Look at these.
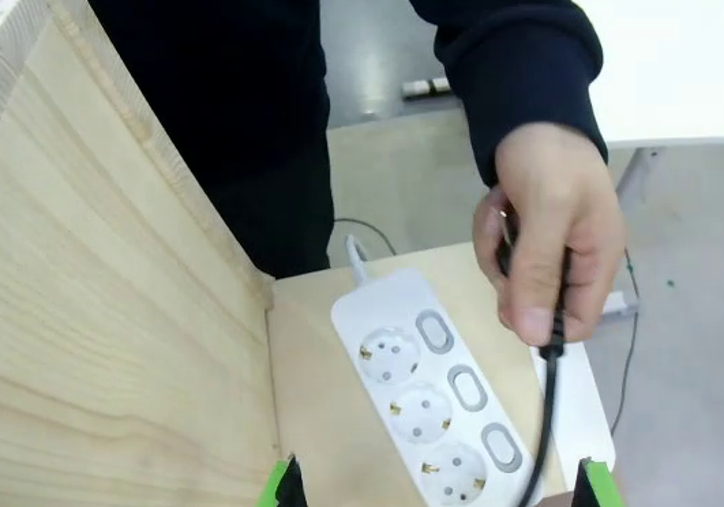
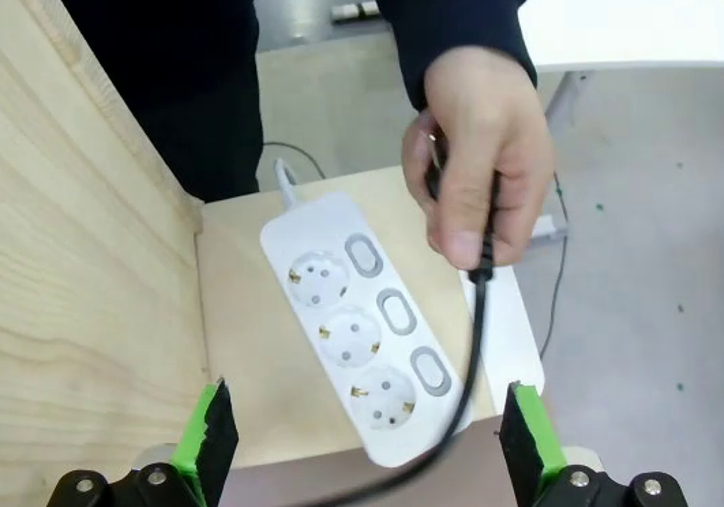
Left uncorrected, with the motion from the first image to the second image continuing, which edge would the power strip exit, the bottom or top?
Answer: Top.
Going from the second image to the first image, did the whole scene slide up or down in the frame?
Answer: Down.
